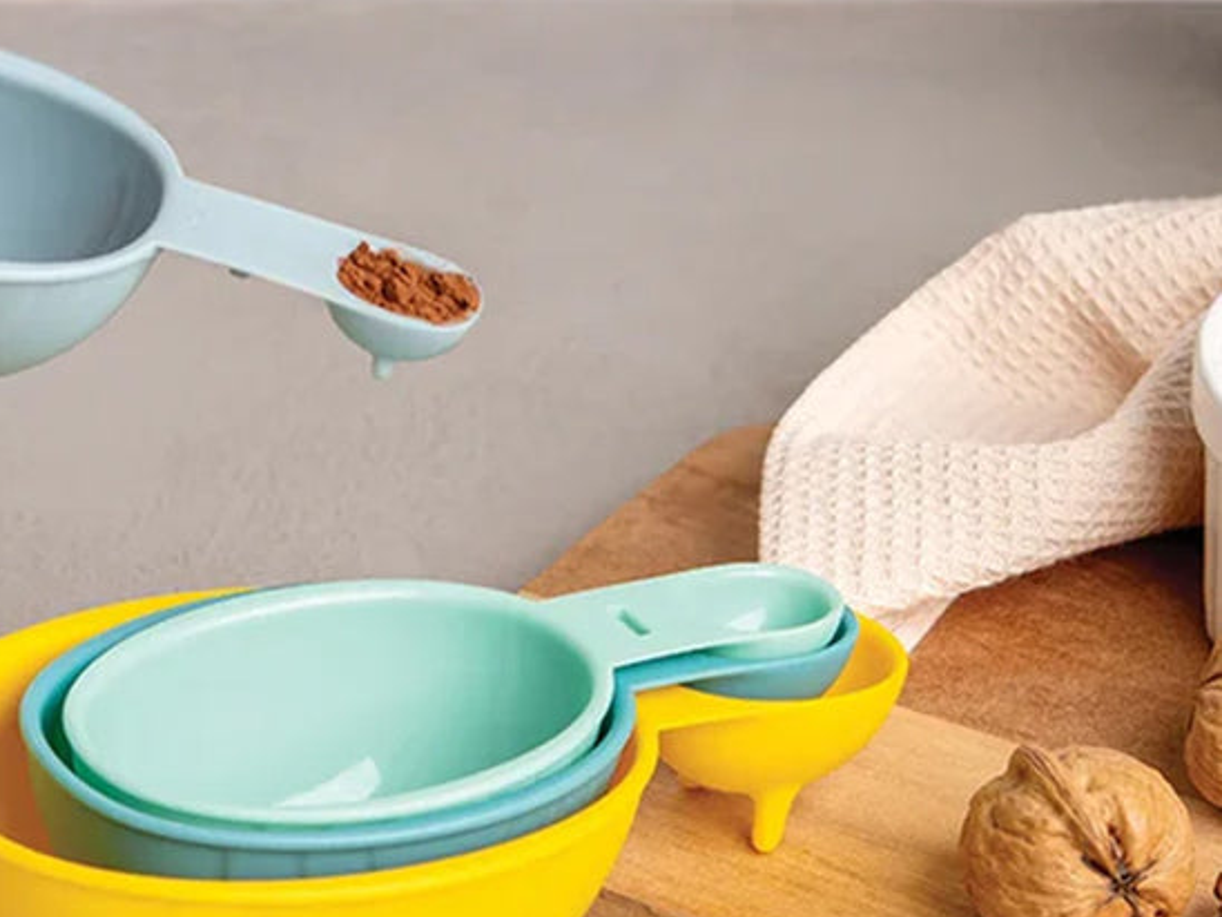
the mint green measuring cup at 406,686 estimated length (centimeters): 14
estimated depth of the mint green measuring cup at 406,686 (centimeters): 83
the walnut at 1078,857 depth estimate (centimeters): 82
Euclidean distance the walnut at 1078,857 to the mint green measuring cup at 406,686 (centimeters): 12
